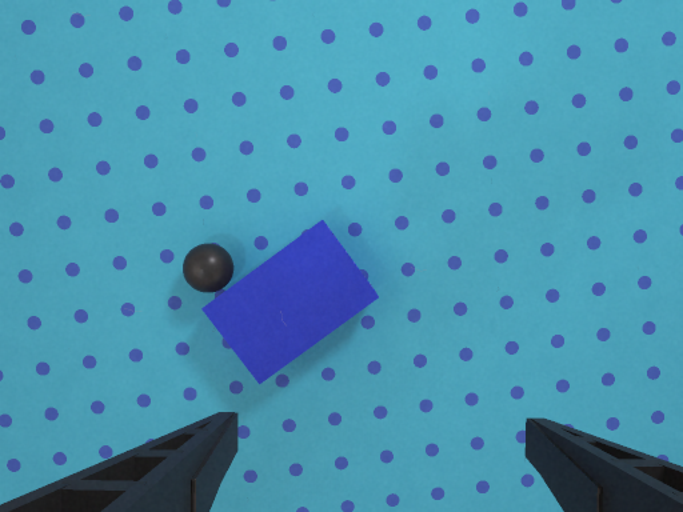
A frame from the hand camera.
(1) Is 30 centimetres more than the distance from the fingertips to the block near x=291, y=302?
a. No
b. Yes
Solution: b
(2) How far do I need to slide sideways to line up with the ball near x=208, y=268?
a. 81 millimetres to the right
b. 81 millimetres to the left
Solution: b
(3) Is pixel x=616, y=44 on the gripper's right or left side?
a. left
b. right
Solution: b
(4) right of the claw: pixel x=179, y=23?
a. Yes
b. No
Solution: b
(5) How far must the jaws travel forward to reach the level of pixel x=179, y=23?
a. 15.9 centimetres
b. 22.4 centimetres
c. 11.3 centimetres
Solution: a
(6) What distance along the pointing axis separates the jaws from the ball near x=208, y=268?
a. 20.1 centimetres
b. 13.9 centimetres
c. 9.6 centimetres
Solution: b
